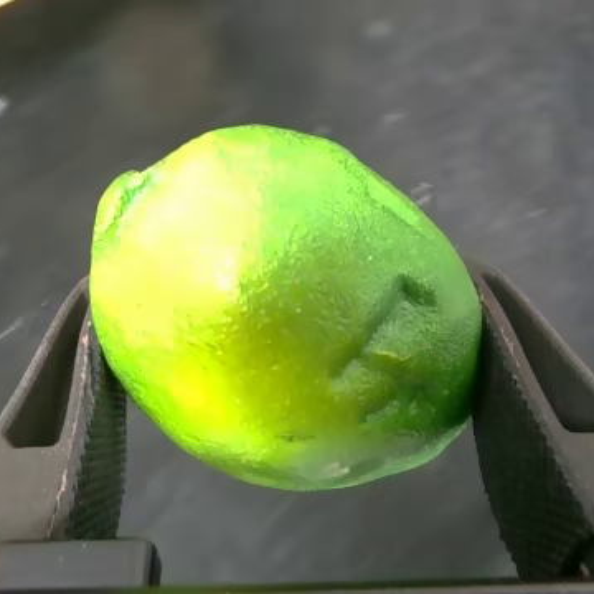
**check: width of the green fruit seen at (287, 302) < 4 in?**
yes

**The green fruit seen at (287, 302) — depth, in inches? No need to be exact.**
3 in

